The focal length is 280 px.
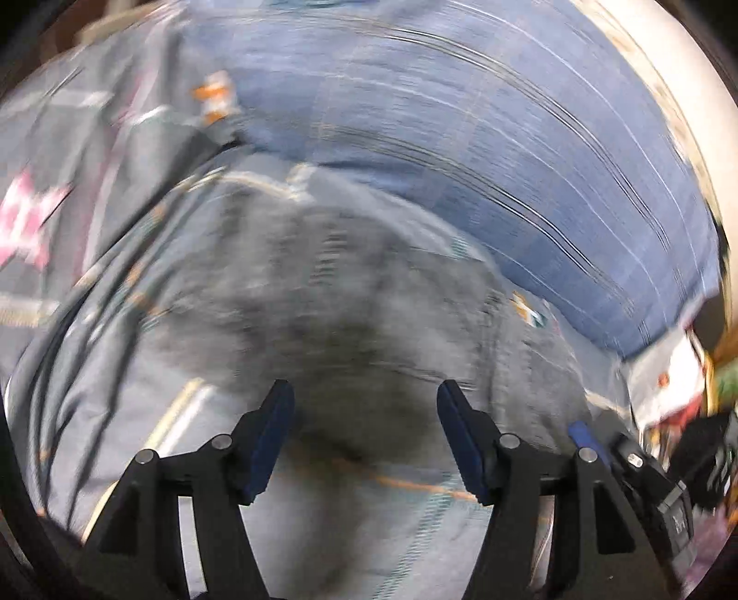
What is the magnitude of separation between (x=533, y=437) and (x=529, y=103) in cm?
41.3

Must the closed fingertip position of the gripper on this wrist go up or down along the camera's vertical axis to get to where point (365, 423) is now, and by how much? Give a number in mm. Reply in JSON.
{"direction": "down", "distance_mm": 51}

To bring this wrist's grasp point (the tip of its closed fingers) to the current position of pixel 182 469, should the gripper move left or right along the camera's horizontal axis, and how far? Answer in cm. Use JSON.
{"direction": "left", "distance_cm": 5.2}

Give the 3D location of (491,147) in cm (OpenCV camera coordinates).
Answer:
(17.3, -22.3, 31.6)

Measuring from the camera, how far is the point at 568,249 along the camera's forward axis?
38.7 centimetres

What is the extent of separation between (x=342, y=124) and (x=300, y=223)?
178 mm

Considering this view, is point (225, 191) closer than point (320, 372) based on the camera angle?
No

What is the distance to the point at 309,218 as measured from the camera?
27.0 centimetres

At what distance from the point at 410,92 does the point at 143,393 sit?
1.424 feet

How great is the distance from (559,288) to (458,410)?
0.49 metres

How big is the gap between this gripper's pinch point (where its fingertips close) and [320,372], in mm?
78

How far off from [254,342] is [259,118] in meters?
0.34

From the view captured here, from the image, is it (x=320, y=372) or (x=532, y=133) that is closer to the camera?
(x=320, y=372)

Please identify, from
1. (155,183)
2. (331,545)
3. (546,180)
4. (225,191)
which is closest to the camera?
(331,545)

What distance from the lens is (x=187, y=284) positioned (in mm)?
210

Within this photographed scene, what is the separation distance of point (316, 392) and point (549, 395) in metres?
0.23

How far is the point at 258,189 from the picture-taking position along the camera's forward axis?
29.4 cm

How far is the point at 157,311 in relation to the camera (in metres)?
0.19

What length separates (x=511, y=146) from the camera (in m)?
0.31

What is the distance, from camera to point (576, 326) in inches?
19.33

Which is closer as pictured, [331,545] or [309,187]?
[331,545]

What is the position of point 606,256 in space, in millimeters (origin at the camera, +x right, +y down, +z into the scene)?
(441, -96, 372)

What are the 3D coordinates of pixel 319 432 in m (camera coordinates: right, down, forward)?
(-0.034, 0.091, 0.192)

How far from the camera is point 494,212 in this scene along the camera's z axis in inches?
14.91

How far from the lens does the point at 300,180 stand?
0.33 metres

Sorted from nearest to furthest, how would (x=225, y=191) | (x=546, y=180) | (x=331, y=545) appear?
(x=331, y=545)
(x=225, y=191)
(x=546, y=180)

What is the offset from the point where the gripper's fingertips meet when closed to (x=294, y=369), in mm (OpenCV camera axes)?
(-52, 9, 68)
